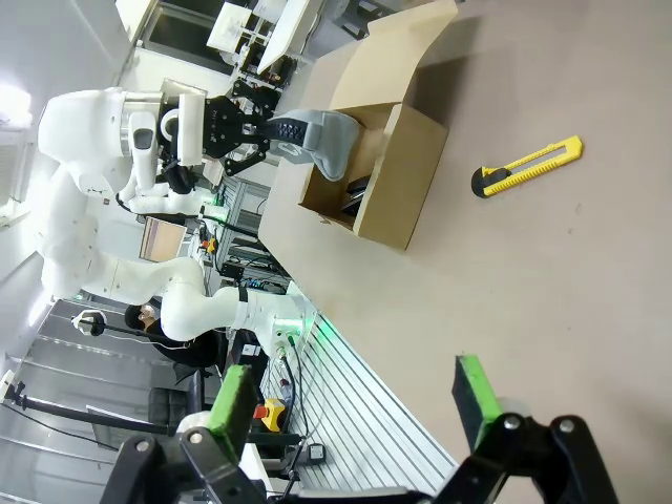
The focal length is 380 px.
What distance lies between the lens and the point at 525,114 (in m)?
0.371

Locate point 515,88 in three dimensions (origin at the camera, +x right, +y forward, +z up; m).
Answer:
(0.214, 0.390, 0.206)

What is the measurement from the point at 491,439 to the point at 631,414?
23.6cm

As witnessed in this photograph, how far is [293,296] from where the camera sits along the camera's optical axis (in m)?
1.093

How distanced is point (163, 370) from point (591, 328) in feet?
16.461

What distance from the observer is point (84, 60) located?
3.099m

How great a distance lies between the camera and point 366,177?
0.625m

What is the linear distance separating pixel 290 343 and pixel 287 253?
0.274 meters

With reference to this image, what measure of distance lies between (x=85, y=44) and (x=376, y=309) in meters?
4.301

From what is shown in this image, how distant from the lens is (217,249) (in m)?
2.357

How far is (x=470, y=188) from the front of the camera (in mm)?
433

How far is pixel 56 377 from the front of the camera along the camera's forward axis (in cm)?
323.1

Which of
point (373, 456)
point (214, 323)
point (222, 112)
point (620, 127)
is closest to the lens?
point (620, 127)

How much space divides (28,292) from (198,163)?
4.341 meters

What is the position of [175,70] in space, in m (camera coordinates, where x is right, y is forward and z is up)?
(-2.585, 5.202, 3.038)

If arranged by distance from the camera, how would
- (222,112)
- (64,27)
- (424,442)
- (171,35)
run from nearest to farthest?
(222,112) → (424,442) → (64,27) → (171,35)

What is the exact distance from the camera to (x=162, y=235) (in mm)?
3197

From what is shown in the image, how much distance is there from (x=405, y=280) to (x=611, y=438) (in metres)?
0.331

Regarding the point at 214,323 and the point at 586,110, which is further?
the point at 214,323

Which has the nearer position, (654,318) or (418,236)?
(654,318)

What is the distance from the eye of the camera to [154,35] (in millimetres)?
4902

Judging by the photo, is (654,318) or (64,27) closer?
(654,318)

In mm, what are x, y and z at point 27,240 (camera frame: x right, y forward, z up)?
(-3191, 2999, 196)
